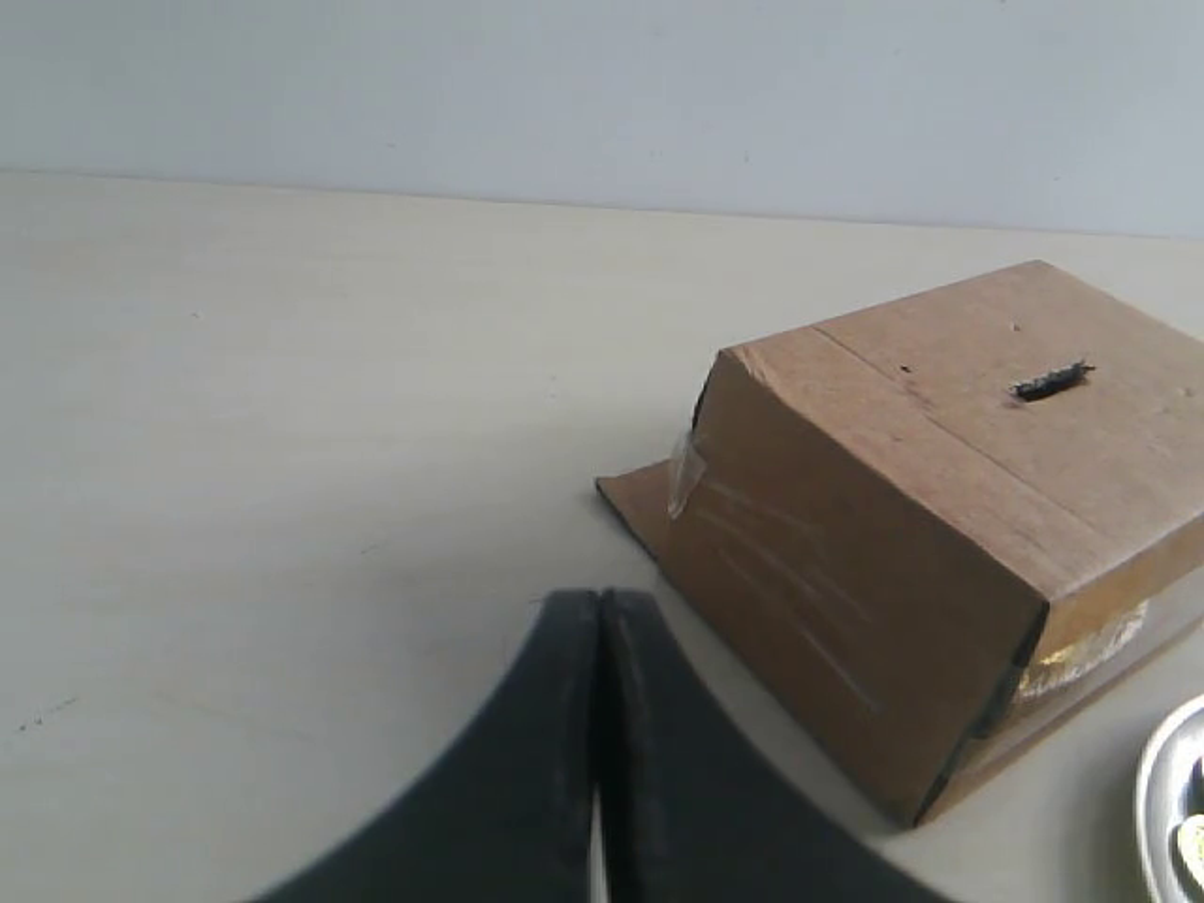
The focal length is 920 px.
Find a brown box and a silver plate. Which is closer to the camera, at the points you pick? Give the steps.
Brown box: pixel (930, 554), depth ≈ 25.6 cm
Silver plate: pixel (1169, 794), depth ≈ 31.0 cm
Comparison: 25.6 < 31.0
Closer: brown box
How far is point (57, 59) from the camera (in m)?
0.566
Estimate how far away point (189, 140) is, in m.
0.608
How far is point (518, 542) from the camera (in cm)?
37.6
